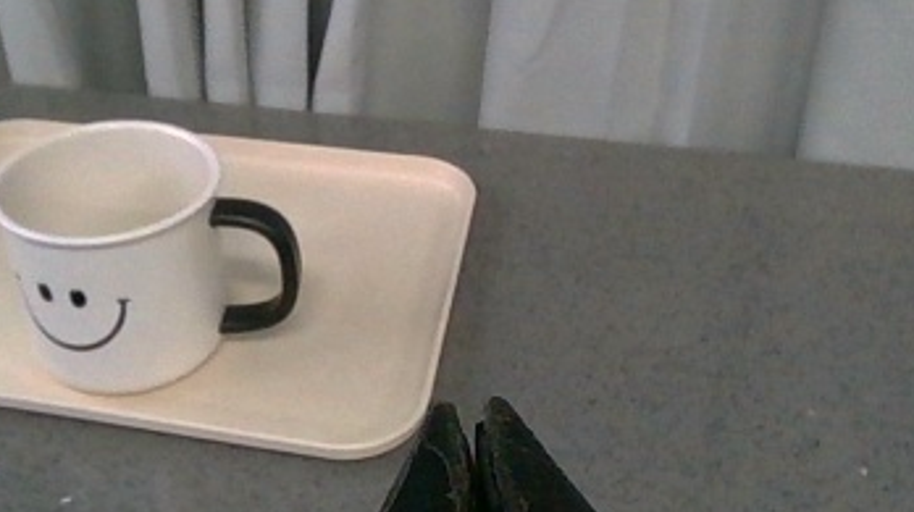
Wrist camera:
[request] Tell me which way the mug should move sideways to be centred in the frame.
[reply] right
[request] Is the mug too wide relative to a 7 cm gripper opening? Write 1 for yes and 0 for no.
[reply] 1
